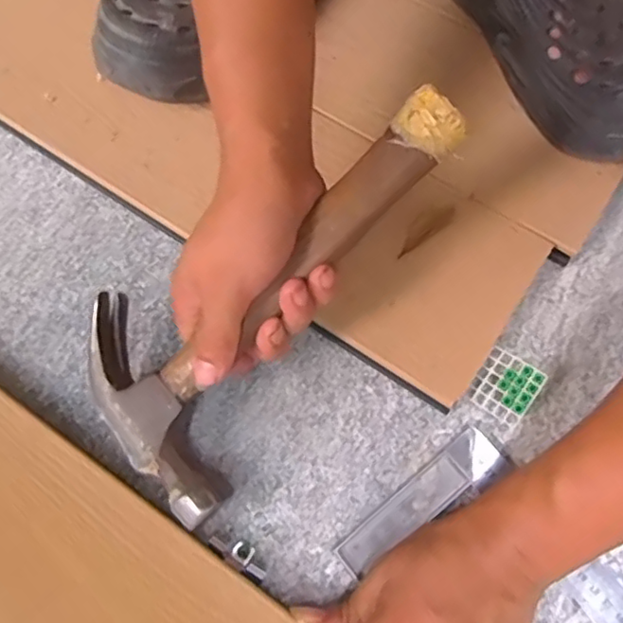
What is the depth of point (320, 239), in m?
0.350
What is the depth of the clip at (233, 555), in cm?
37.4
